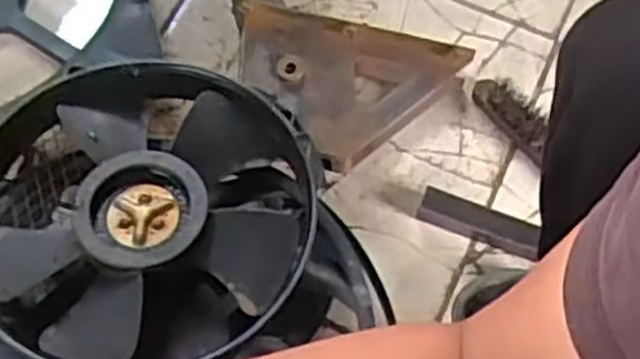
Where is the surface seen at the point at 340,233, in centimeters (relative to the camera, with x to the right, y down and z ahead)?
(2.0, 5.0, 78.6)

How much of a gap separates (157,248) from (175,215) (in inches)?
1.47

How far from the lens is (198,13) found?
925 mm

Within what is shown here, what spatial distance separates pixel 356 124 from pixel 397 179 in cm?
8.2

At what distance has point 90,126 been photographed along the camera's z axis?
0.773 meters

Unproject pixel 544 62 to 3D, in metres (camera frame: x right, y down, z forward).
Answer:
(0.239, -0.125, 0.892)

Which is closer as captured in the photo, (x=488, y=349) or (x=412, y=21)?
(x=488, y=349)

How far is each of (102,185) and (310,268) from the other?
20.4 centimetres

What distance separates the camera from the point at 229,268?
72.0cm

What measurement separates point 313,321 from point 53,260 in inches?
9.53

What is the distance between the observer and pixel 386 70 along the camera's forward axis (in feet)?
2.814

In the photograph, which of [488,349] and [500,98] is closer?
[488,349]

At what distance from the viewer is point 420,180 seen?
0.861 m

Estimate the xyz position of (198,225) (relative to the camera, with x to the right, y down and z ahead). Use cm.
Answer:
(-10.2, 3.9, 71.6)

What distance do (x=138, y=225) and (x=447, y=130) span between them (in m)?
0.337

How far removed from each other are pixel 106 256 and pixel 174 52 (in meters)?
0.303

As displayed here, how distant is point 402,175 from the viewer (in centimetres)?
86.4

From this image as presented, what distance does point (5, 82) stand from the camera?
35.35 inches

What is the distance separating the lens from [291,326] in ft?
2.581

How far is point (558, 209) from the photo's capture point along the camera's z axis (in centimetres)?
41.1
